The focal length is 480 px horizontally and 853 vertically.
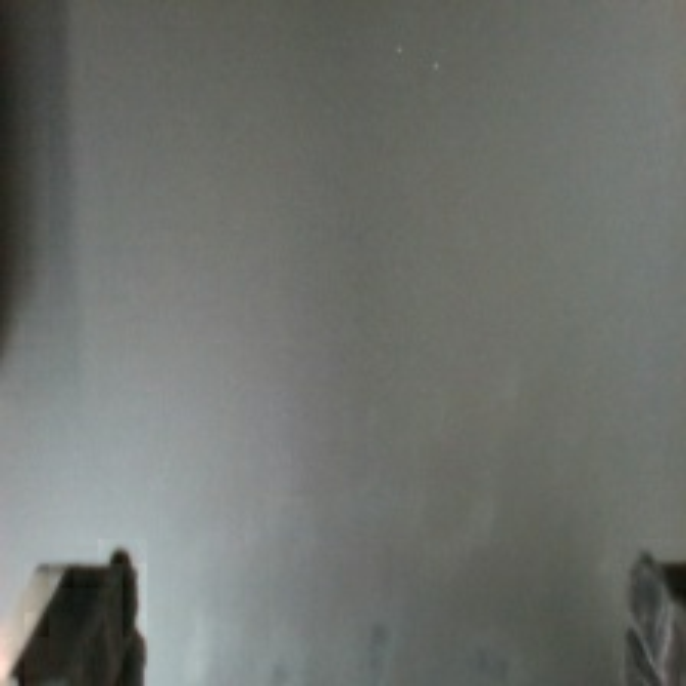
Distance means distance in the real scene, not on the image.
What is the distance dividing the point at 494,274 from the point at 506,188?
0.64 inches

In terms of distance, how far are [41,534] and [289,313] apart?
0.343 feet

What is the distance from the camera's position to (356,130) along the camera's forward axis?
0.516ft

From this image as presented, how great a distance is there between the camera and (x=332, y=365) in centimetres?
16.8

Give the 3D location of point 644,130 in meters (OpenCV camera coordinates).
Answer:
(0.095, -0.037, 0.156)

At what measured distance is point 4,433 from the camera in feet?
0.571

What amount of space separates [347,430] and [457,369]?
40 millimetres

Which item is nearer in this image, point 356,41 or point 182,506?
point 356,41

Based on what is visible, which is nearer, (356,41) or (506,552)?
(356,41)

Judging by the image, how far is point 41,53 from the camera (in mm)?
156

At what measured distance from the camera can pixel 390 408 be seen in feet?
0.558

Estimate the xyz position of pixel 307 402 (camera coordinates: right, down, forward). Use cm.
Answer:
(-1.4, 1.3, 17.0)

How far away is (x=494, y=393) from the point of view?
0.553ft

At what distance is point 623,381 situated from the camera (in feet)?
0.548

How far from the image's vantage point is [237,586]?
0.594 ft

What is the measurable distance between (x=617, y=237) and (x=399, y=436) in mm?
81

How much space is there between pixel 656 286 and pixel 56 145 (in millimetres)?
201

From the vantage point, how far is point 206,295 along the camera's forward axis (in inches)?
6.54

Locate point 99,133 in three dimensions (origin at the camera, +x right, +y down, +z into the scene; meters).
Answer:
(-0.082, -0.038, 0.160)

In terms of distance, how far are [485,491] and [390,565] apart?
3.8 centimetres
